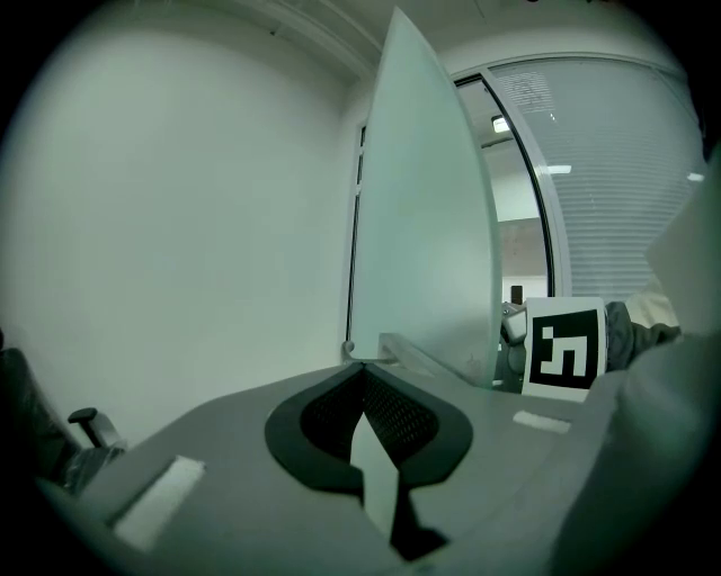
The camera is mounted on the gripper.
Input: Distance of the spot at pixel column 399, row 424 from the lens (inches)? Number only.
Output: 2.7
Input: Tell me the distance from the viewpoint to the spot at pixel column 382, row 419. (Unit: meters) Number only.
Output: 0.081
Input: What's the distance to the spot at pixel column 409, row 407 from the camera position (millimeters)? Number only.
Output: 67
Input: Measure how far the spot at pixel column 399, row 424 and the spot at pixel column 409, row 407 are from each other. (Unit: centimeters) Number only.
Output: 1.3
